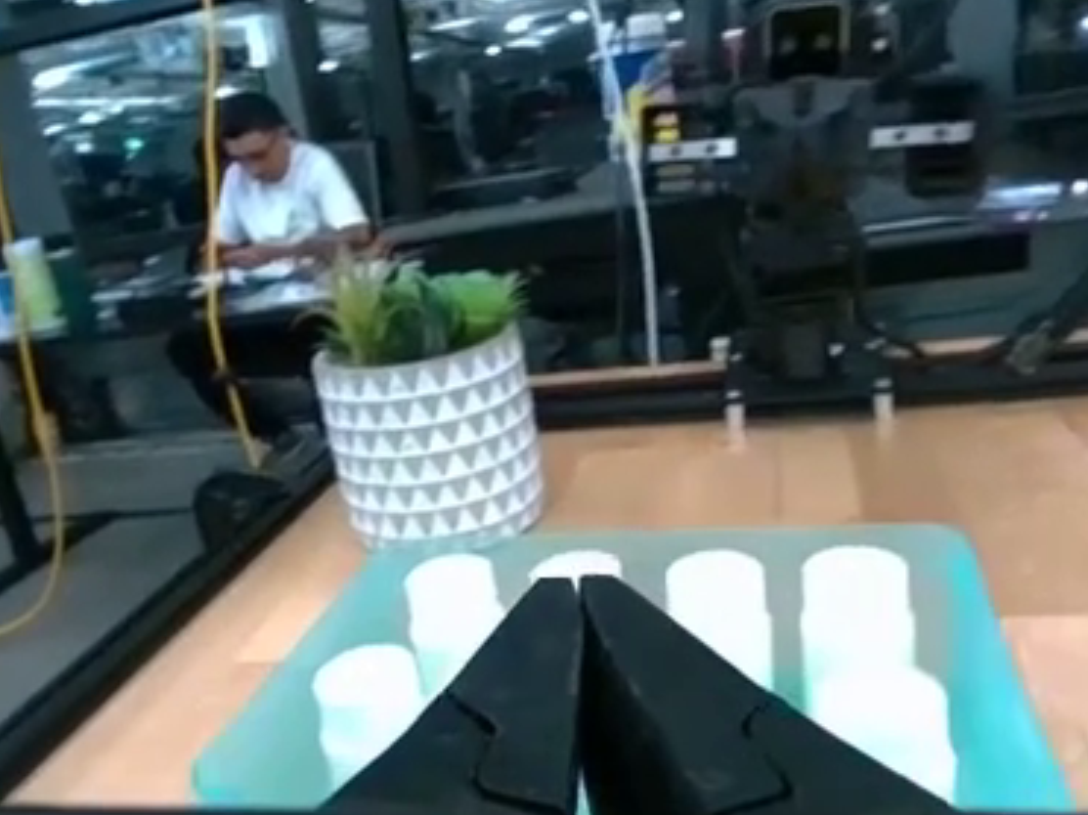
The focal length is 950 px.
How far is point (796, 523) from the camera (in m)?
0.555
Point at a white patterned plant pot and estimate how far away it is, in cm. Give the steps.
Pixel: (429, 420)
Edge pixels: (335, 460), (535, 432)
Apparent size = √((535 - 335)² + (460 - 432)²) = 202 px
Actual size ≈ 12.4 cm
Distance = focal length × actual size / apparent size = 950 × 12.4 / 202 = 58.3 cm
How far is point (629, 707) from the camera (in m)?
0.083
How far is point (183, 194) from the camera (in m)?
3.464
